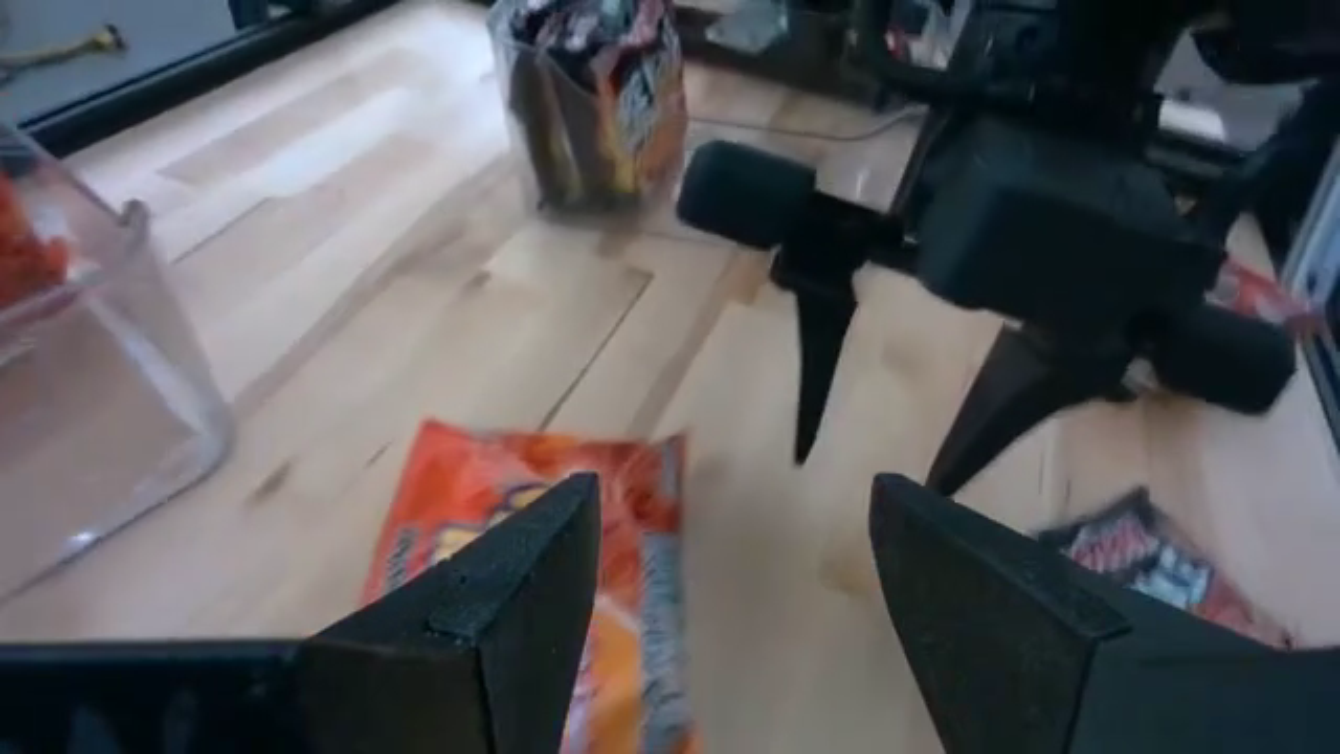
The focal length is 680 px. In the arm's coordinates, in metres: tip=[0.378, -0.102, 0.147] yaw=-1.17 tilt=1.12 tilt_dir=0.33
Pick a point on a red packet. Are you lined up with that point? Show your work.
Red packet: pixel (637, 549)
Going straight down, the gripper lands at: (654, 728)
Gap right in the image ≈ -0.007 m
Gap up in the image ≈ 0.054 m
Image right, in the arm's axes = (cos(yaw), sin(yaw)) = (cos(-1.17), sin(-1.17)) = (0.390, -0.921)
Image up, in the arm's axes = (-sin(yaw), cos(yaw)) = (0.921, 0.390)
Move = gap right × image right + gap up × image up = -0.007 × (0.390, -0.921) + 0.054 × (0.921, 0.390) = (0.047, 0.028) m
New position = tip + move = (0.378, -0.102) + (0.047, 0.028) = (0.425, -0.074) m
Distance to move = √(0.047² + 0.028²) = 0.055 m
Lined up (within 0.02 m)? 0.055 ≥ 0.02, so no
